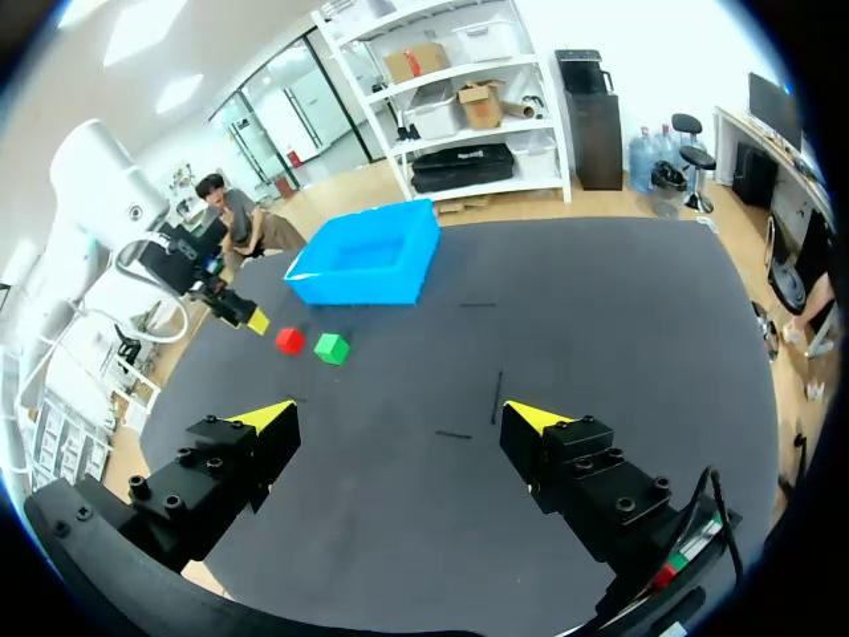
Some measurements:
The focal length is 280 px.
how wide the cubes near (329, 349) is?
=> About 1.8 inches across.
Which object lies further away from the lens, the box near (365, 259) or the cubes near (329, 349)?
=> The box, by depth.
The box near (365, 259) and the cubes near (329, 349): distance?
=> ~8.3 inches
